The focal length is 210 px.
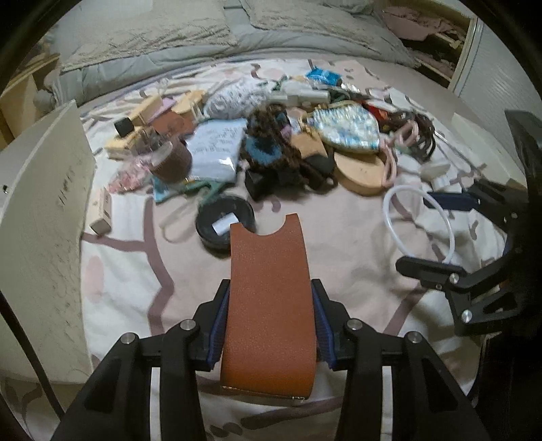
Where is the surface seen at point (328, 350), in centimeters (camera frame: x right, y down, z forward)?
(2.2, 4.5, 6.8)

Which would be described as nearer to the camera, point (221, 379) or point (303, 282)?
point (221, 379)

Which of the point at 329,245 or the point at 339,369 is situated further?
the point at 329,245

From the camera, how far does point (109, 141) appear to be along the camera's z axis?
0.22 meters

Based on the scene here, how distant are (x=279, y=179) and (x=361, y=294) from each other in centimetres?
11.7

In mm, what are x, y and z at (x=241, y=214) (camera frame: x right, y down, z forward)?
(-22, -14, 162)

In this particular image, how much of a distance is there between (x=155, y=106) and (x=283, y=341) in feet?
1.22

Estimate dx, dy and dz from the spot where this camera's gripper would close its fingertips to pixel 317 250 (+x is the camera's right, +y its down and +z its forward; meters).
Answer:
(0.038, -0.021, 0.030)

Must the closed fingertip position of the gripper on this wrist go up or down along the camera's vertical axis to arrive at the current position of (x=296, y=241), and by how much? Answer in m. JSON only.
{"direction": "up", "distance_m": 0.030}

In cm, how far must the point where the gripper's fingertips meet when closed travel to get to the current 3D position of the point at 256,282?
2.6

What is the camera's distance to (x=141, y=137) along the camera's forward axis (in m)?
0.22

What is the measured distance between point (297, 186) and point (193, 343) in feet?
0.54

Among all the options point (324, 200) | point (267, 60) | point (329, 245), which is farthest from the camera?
point (267, 60)

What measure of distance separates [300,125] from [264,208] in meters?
0.13

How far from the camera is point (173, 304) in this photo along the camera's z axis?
13.5cm

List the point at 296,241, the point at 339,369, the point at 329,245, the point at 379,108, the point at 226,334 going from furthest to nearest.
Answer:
the point at 379,108, the point at 329,245, the point at 296,241, the point at 226,334, the point at 339,369

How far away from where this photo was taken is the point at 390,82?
1.569ft

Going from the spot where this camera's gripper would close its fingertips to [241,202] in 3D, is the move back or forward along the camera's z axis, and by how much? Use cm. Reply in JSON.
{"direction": "forward", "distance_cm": 3.7}

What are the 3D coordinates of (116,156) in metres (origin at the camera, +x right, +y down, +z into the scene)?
(-0.218, -0.108, 0.222)

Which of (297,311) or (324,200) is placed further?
(324,200)

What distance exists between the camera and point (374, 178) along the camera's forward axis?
193mm

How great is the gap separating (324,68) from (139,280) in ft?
2.05

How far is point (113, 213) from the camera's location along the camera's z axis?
0.17m

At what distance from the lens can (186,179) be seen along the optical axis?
18.6 cm

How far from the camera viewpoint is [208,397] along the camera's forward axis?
0.10 m

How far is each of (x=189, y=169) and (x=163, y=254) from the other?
85 millimetres

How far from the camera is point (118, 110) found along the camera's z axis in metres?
0.29
